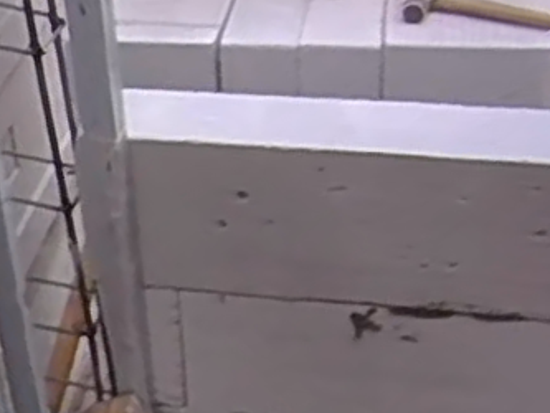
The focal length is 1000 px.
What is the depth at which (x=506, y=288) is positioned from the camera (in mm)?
1054

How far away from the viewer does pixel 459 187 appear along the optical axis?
38.93 inches

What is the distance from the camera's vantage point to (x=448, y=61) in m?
1.23

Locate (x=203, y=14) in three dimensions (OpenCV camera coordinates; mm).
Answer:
(-94, -255, 1323)

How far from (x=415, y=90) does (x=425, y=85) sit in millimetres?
14

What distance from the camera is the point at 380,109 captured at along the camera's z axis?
1.02m

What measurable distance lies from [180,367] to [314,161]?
0.36m

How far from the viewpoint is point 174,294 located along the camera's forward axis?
114.4 centimetres

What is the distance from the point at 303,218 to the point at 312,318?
0.14m

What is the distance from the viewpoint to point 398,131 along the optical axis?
3.382 ft

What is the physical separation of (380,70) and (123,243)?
401mm

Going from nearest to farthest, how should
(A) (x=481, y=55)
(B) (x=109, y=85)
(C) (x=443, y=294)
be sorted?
(B) (x=109, y=85) < (C) (x=443, y=294) < (A) (x=481, y=55)

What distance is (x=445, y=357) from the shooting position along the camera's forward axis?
1.14m

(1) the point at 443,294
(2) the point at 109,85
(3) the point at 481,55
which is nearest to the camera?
(2) the point at 109,85

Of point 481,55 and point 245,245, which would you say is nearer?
point 245,245

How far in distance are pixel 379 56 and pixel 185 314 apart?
0.39 m

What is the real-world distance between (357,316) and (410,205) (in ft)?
0.55

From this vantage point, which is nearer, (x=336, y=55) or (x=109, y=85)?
(x=109, y=85)

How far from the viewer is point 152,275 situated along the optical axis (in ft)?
3.72

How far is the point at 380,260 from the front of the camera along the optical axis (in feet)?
3.50

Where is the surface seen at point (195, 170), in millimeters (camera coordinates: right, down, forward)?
(-82, -37, 1032)

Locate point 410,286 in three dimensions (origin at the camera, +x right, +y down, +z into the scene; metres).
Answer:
(0.143, 0.085, 1.078)

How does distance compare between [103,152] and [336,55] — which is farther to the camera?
[336,55]
